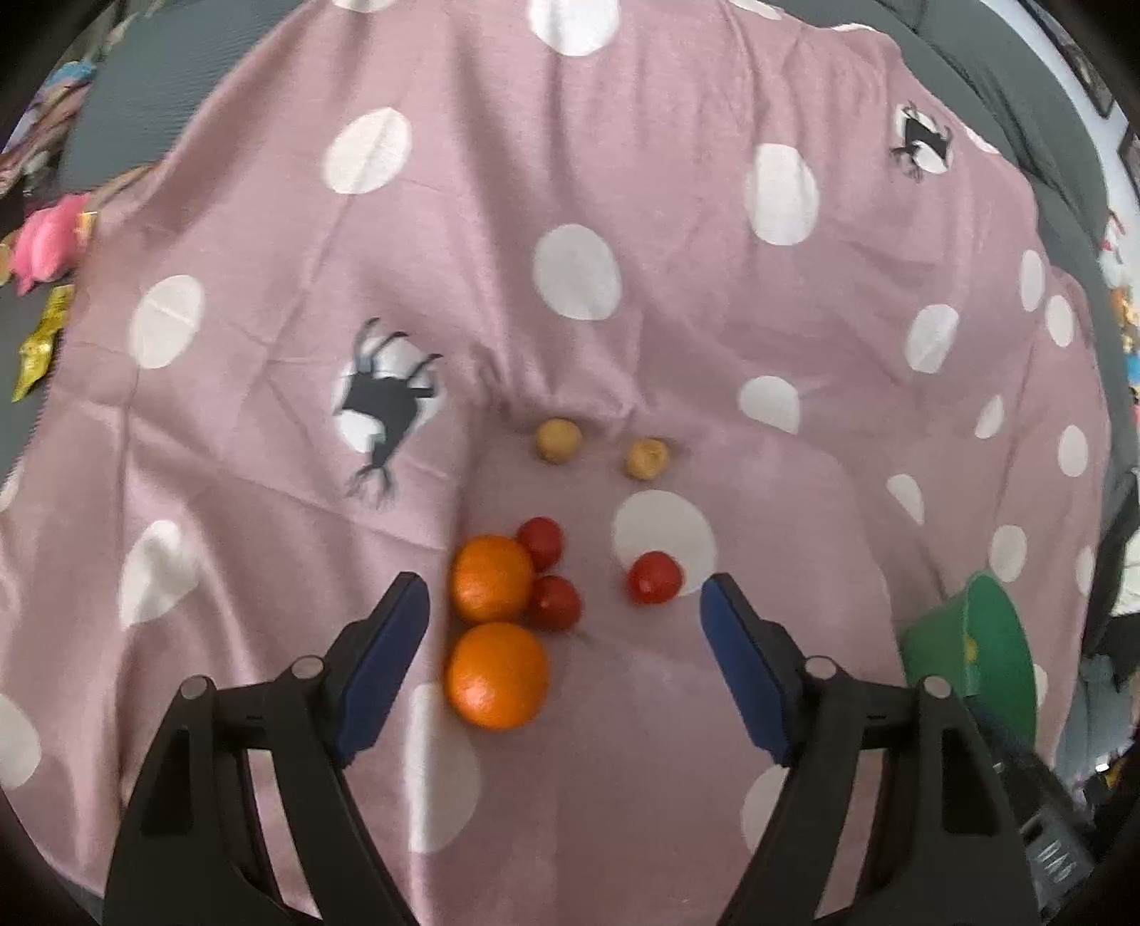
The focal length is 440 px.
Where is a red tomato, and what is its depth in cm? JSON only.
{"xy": [655, 580], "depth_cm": 21.6}
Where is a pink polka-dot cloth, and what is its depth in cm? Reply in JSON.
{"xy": [710, 226], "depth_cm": 26.1}
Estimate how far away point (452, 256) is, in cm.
23.7
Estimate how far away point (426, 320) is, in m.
0.25
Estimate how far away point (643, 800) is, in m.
0.16
